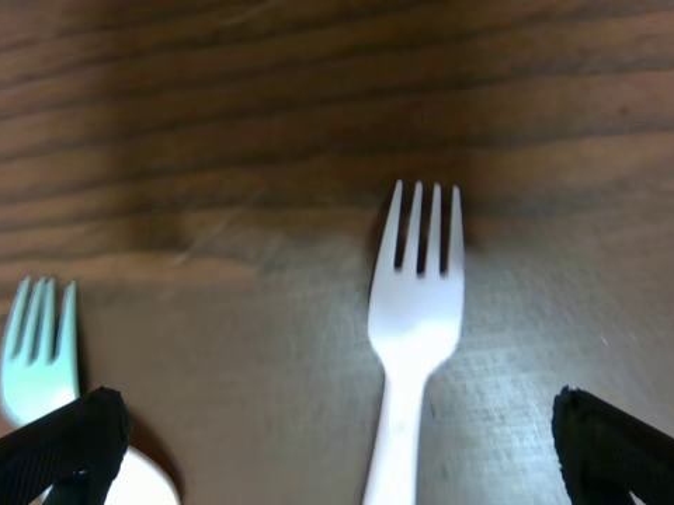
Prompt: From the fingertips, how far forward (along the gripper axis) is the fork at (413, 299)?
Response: about 3.4 centimetres

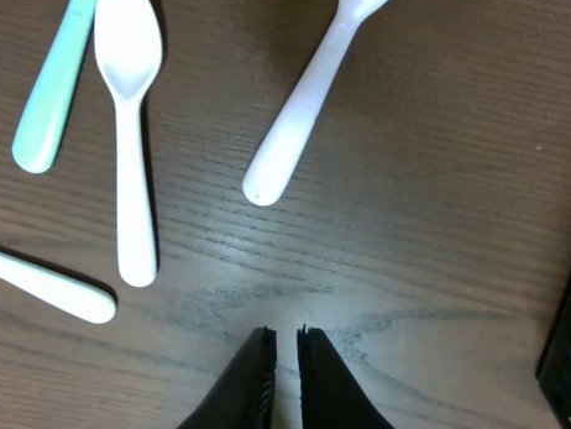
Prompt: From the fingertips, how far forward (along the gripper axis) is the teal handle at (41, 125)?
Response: about 13.2 centimetres

